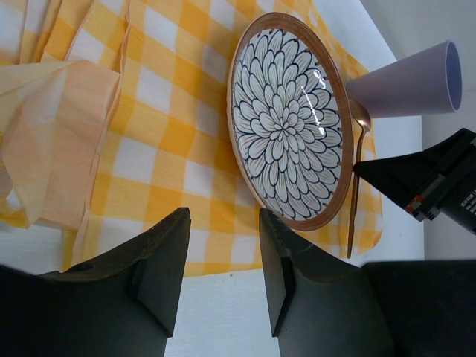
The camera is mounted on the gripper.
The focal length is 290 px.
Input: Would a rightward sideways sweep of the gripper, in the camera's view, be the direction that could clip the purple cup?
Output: yes
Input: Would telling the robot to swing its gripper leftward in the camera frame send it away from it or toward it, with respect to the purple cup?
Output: away from it
